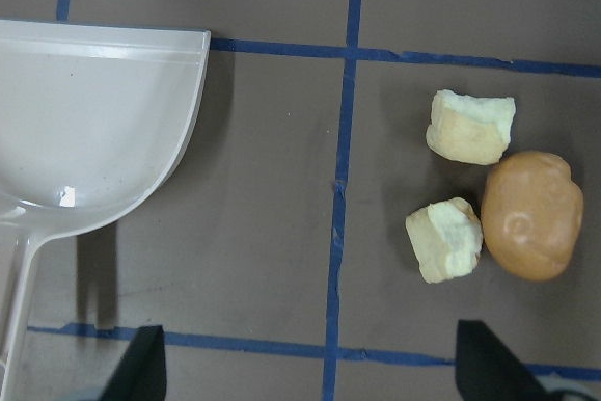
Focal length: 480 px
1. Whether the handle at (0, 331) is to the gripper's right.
No.
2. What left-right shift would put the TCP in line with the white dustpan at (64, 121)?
17.4 cm left.
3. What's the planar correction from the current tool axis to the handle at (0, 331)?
19.0 cm left, 6.8 cm down.
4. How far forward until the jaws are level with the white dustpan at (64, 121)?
22.3 cm.
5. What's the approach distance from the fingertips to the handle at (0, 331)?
14.8 cm.
